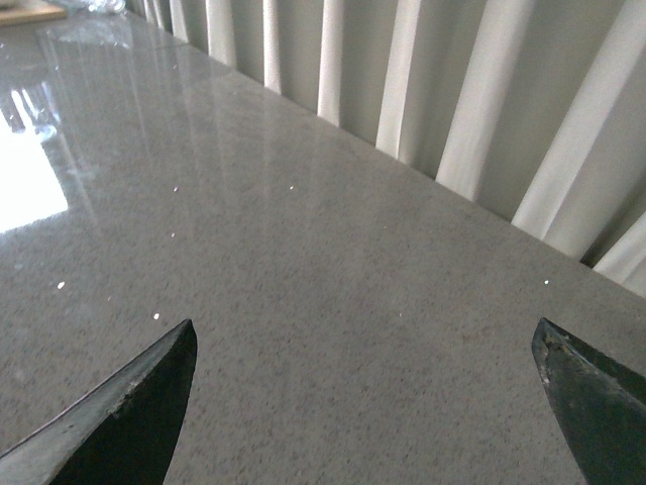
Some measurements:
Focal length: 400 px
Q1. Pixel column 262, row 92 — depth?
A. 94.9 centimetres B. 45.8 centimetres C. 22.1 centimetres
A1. A

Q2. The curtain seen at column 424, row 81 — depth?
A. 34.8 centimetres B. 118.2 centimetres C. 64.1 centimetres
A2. C

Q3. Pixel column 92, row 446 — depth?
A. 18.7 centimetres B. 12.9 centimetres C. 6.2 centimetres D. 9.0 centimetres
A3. C

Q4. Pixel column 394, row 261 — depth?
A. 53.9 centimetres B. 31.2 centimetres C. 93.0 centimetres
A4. A

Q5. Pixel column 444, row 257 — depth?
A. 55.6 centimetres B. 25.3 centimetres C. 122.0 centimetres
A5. A

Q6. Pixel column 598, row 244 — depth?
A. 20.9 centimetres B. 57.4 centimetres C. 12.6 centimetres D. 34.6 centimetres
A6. B

